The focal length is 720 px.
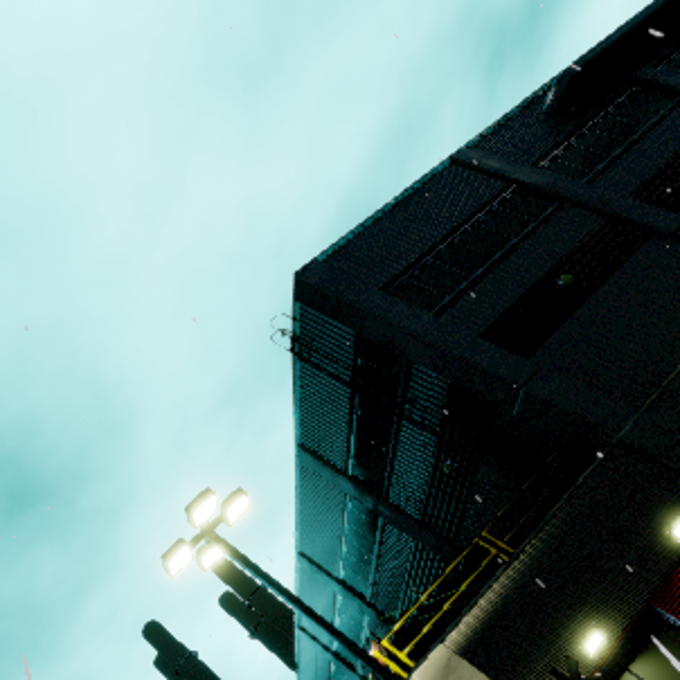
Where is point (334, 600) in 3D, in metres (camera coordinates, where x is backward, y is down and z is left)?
(-34.12, 12.77, 0.16)

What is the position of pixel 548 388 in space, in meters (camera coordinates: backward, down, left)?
(-19.59, 1.45, -5.04)

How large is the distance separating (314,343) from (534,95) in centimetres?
1323

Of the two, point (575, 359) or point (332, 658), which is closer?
point (575, 359)

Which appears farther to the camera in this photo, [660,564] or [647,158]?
[647,158]

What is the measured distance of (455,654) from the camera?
553 inches

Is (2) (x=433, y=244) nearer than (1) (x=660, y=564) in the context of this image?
No

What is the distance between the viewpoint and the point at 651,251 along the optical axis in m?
24.2

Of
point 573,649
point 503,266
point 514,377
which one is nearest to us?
point 573,649

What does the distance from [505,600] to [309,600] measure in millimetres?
22902

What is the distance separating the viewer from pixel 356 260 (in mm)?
23828

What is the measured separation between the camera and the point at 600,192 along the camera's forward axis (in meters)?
26.0

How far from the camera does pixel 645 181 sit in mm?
26871

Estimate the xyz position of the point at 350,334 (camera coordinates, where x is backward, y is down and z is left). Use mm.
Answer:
(-23044, 29, -194)

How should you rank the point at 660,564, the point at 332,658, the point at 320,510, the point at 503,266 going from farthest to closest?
the point at 332,658
the point at 320,510
the point at 503,266
the point at 660,564

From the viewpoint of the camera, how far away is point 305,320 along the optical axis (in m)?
24.1

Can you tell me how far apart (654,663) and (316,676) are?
104ft

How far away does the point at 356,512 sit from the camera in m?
28.5

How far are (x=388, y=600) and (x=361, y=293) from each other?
1499 centimetres

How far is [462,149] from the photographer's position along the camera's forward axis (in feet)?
92.1

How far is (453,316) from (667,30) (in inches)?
760

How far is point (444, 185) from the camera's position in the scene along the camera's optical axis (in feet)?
88.0

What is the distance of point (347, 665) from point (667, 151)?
2682cm
